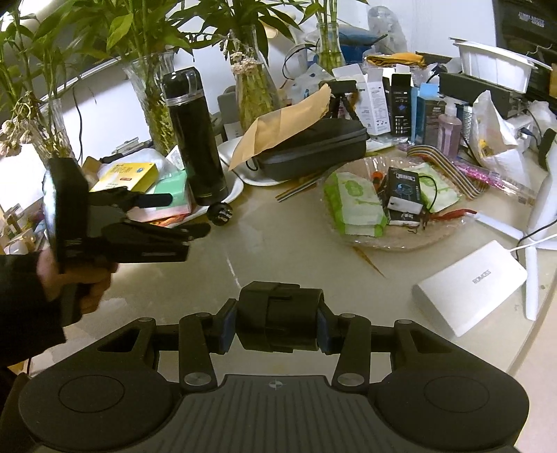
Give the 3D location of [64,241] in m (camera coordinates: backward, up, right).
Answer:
(-0.156, 0.001, -0.167)

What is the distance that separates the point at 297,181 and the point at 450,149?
1.116 feet

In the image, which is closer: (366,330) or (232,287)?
(366,330)

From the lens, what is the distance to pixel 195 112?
35.2cm

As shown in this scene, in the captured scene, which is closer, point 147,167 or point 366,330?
point 366,330

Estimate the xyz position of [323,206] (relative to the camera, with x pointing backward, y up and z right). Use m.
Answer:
(-0.406, 0.057, 0.076)

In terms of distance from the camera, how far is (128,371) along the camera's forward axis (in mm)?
54

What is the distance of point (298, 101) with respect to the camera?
1.907 feet

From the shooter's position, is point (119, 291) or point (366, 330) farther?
point (119, 291)

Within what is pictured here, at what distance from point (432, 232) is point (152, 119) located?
540 mm

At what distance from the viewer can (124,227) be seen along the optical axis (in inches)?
8.44

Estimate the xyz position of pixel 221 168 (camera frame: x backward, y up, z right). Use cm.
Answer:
(-43.6, 12.9, -9.5)

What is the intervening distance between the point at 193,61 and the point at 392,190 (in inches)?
36.96

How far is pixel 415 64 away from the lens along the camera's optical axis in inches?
21.84

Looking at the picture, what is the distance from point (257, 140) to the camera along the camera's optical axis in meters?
0.41

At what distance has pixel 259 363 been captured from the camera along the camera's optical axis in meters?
0.24

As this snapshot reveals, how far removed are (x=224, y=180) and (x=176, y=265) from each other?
0.594 ft

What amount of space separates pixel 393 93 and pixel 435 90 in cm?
10.1

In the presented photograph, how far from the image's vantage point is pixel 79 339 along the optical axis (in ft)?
0.89

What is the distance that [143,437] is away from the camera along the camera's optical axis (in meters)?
0.04

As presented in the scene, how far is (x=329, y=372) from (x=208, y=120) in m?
0.39

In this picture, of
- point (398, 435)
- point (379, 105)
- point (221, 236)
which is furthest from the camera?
point (379, 105)

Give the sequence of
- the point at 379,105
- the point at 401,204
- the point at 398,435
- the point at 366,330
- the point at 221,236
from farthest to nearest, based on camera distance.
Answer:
the point at 379,105 > the point at 221,236 > the point at 401,204 > the point at 366,330 > the point at 398,435
